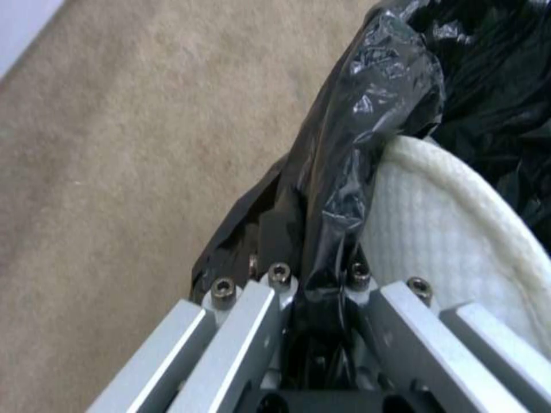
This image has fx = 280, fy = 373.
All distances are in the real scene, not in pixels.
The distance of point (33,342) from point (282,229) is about 41.6 cm.
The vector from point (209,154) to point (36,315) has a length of 30.5 cm.
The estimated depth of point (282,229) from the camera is 11.2 cm.
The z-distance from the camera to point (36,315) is 36.8 cm.
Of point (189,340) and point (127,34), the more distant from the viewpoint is point (127,34).
